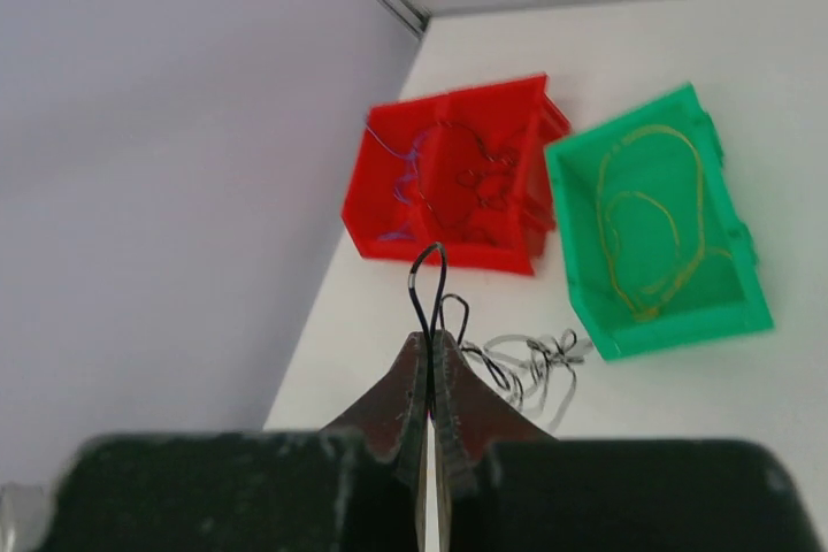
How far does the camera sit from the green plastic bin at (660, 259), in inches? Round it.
16 inches
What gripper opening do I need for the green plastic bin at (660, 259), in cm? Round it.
12 centimeters
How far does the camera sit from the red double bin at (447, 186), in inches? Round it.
21 inches
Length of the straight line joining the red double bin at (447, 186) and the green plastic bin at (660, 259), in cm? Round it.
22 centimeters
